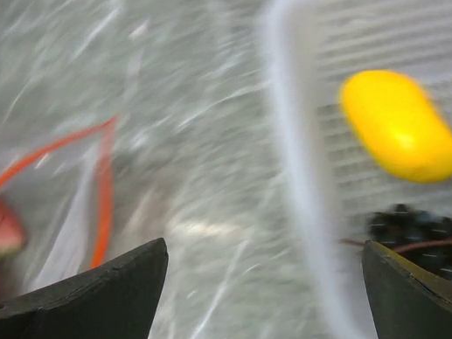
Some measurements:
<question>In this photo, is the gripper on the left or the right side of the watermelon slice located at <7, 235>?
[A] left
[B] right</question>
<answer>[B] right</answer>
<question>Considering only the image's vertical axis, to reach the orange zip strip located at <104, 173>, which way does the watermelon slice need to move?
[A] up
[B] down</question>
<answer>[A] up</answer>
<question>To back the gripper away from the orange zip strip along the image's horizontal axis, should it move left or right?
[A] right
[B] left</question>
<answer>[A] right</answer>
<question>Lateral alignment with the yellow fruit located at <395, 121>: which direction should the gripper move?
[A] left
[B] right</question>
<answer>[B] right</answer>
